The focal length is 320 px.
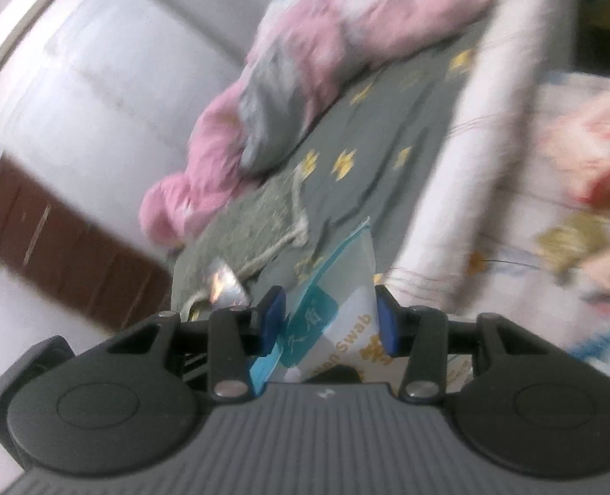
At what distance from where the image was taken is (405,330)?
3.53 inches

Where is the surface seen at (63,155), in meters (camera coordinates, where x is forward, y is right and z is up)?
(2.130, -2.079, 0.717)

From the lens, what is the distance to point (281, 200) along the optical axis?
0.738 meters

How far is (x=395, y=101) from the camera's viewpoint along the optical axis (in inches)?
25.35

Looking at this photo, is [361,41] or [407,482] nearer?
[407,482]

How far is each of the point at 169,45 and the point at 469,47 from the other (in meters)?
2.728

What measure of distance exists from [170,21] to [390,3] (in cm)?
254.7

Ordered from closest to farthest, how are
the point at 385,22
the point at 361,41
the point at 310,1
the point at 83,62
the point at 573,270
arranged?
the point at 573,270
the point at 385,22
the point at 361,41
the point at 310,1
the point at 83,62

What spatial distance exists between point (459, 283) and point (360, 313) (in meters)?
0.268

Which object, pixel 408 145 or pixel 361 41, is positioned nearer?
pixel 408 145

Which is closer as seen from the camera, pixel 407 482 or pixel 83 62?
pixel 407 482

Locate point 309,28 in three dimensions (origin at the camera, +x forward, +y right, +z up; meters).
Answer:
(0.842, 0.004, 0.674)

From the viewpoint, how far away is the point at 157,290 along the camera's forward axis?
2.800 meters

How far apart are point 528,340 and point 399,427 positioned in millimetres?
46

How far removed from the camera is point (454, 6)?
51.5 cm

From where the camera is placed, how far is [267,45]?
3.065ft

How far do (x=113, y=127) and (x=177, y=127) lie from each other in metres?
0.595

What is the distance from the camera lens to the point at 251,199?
0.834 meters

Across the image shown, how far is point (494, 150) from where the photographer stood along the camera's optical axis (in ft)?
1.182

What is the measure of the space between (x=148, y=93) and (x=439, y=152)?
8.917ft

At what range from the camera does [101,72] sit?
2.079 m

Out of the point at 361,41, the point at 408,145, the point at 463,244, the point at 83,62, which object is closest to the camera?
the point at 463,244

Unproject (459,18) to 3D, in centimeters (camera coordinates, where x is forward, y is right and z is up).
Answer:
(52.5, 33.4, 50.3)
